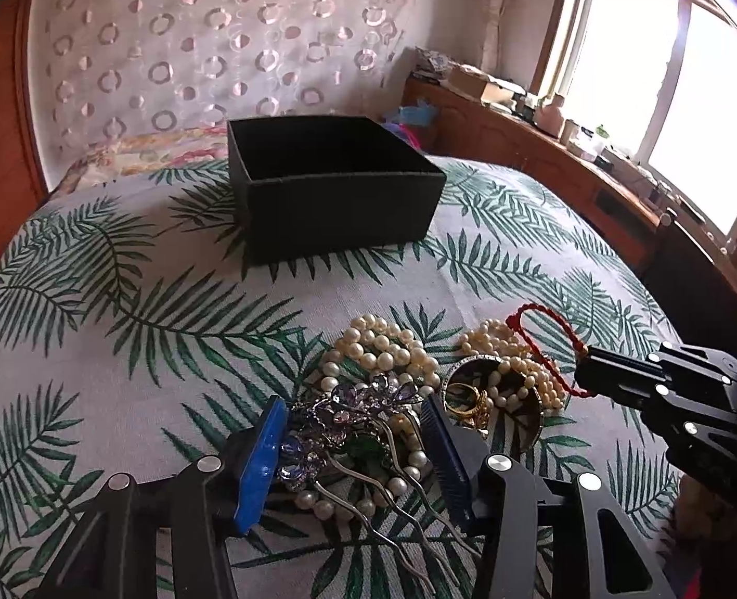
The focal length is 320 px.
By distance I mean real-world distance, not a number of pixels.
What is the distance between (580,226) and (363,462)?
41.0cm

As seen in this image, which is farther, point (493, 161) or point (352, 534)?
point (493, 161)

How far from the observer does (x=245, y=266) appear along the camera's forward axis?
0.184 m

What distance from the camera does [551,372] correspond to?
0.165 m

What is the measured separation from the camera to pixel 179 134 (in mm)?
1034

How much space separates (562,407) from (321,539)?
0.144 m

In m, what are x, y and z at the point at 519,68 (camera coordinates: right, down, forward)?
(0.968, -1.476, 1.469)

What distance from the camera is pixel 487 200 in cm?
32.2

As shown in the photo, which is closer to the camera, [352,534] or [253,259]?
[352,534]

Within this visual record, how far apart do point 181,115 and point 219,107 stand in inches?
9.42

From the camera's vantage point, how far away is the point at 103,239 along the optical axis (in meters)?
0.178

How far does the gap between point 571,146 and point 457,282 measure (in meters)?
1.438

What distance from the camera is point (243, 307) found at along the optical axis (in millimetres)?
162

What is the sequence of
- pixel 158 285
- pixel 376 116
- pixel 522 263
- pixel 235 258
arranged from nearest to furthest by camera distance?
pixel 158 285 < pixel 235 258 < pixel 522 263 < pixel 376 116

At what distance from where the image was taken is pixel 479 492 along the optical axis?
6.7 cm

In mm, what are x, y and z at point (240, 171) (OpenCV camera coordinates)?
(-73, -75, 164)

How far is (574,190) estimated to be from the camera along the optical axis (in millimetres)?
1095

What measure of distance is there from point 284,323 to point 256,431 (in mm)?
77

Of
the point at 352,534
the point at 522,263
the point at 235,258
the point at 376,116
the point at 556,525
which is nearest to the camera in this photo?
the point at 556,525

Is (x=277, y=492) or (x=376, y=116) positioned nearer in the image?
(x=277, y=492)

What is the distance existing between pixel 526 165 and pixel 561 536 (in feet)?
5.174

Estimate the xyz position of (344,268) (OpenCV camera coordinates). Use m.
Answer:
(-0.015, -0.019, 0.199)

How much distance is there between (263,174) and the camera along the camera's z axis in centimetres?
25.3
